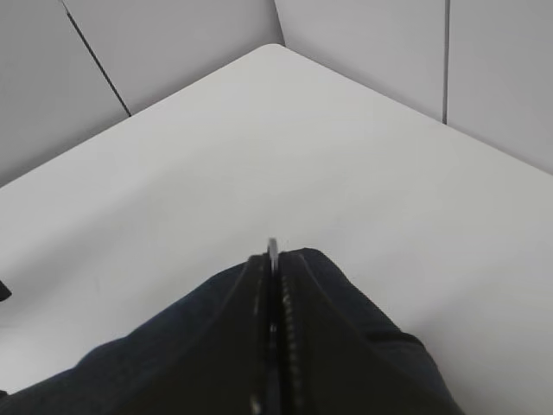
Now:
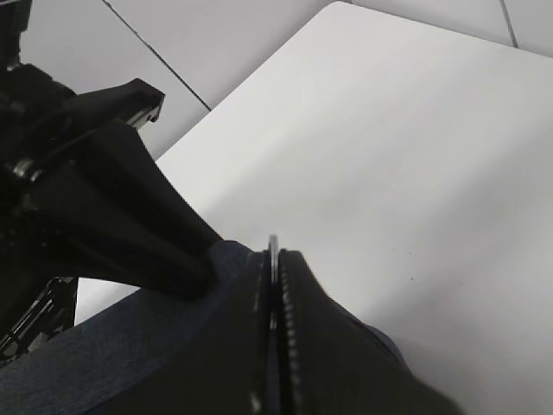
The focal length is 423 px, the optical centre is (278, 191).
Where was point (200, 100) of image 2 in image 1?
[120, 106]
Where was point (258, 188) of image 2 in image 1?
[201, 208]
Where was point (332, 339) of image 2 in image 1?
on the gripper
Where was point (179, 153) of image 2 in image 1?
[90, 158]
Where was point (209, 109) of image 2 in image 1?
[128, 117]
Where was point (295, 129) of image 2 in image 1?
[240, 156]
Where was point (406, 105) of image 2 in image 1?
[354, 153]
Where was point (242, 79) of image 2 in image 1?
[169, 95]
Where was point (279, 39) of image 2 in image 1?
[214, 64]
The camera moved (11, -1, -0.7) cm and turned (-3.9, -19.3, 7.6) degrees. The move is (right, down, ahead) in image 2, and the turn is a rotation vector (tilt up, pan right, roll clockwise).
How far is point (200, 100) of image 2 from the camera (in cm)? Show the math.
Match in image 1: (120, 106)
Lens distortion: small
Without the rotation = (120, 106) rotated by (3.9, 19.3, -7.6) degrees = (257, 94)
Disparity in x = 257 - 200 = 57 px
Pixels from centre = 257 - 278 = -21 px
Depth = (focal length * move right - pixels from centre * move ahead) / disparity = (423 * 11 - (-21) * (-0.7)) / 57 = (4653 - 14.7) / 57 = 4638.3 / 57 = 81.4 cm
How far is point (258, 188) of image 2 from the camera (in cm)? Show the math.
Match in image 1: (201, 208)
Lens distortion: small
Without the rotation = (201, 208) rotated by (3.9, 19.3, -7.6) degrees = (346, 179)
Disparity in x = 346 - 258 = 88 px
Pixels from centre = 346 - 278 = 68 px
Depth = (focal length * move right - pixels from centre * move ahead) / disparity = (423 * 11 - 68 * (-0.7)) / 88 = (4653 - (-47.6)) / 88 = 4700.6 / 88 = 53.4 cm
